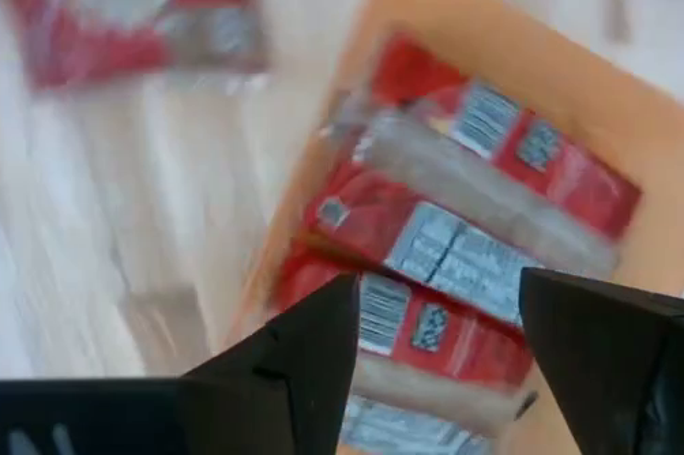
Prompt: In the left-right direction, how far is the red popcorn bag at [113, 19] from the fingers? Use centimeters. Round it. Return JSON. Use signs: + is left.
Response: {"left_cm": 14}

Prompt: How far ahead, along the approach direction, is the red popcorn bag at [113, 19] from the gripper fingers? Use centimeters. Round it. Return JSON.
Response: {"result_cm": 13}

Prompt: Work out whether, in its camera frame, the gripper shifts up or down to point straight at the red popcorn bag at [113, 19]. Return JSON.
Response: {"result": "up"}

